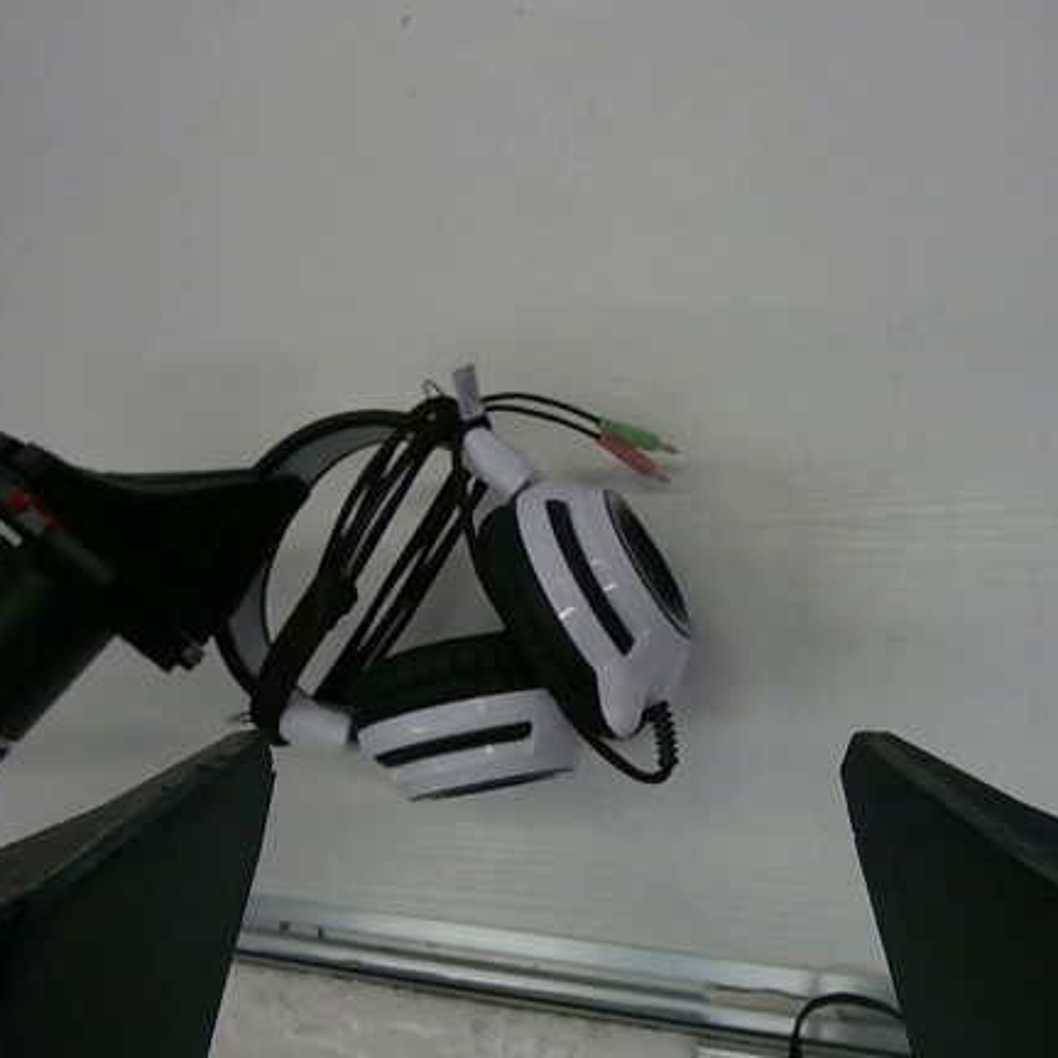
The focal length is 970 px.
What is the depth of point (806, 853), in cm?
42.6
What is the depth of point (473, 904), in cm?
47.5
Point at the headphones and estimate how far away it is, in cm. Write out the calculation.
Pixel: (481, 711)
Endpoints: (380, 762), (626, 504)
Size in the image = sqrt((626 - 380)**2 + (762 - 504)**2) = 356 px
Physical size ~ 13.2 cm
Distance = focal length * physical size / size in the image = 970 * 13.2 / 356 = 36.0 cm
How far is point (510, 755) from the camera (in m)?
0.343
